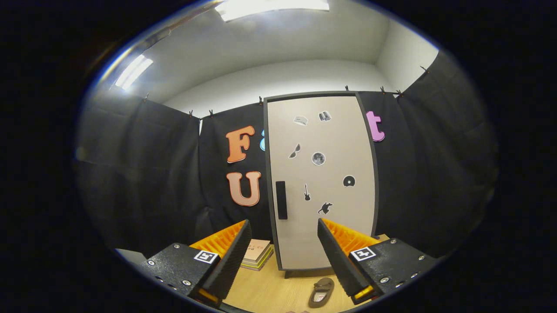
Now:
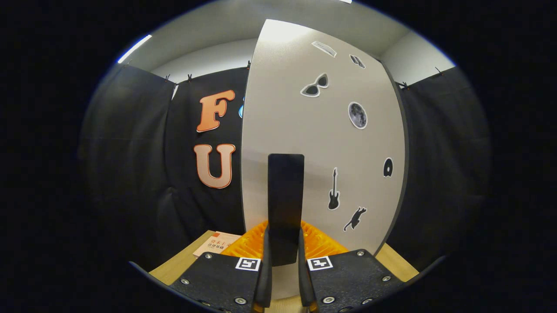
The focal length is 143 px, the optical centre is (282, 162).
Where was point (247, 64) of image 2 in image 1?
[259, 100]
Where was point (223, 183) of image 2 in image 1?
[252, 202]
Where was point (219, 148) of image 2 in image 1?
[248, 174]
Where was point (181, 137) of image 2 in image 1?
[213, 165]
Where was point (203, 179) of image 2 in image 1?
[236, 200]
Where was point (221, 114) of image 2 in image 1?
[246, 148]
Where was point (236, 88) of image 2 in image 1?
[254, 124]
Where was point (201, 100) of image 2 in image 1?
[226, 135]
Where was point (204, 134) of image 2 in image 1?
[234, 164]
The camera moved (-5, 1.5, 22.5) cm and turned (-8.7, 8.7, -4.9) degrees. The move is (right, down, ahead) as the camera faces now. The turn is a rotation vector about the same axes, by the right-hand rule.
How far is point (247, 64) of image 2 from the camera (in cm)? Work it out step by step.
Same point in image 1: (259, 100)
Lens distortion: too large to triangulate
Depth by eye ≈ 79.2 cm
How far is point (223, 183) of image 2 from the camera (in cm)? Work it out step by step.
Same point in image 1: (252, 202)
Lens distortion: too large to triangulate
Depth by eye ≈ 77.3 cm
